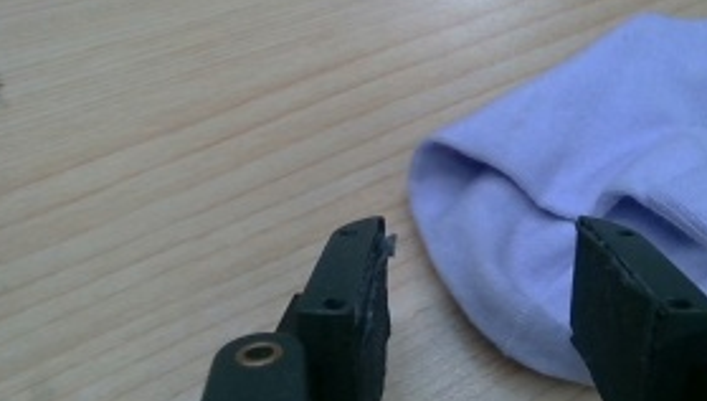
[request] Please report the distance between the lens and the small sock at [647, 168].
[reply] 4.8 inches.
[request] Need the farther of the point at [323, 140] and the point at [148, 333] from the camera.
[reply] The point at [323, 140].
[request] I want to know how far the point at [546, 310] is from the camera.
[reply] 3.9 inches.
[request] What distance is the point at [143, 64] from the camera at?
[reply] 7.2 inches.
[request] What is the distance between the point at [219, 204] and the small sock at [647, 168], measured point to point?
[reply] 4.3 inches.
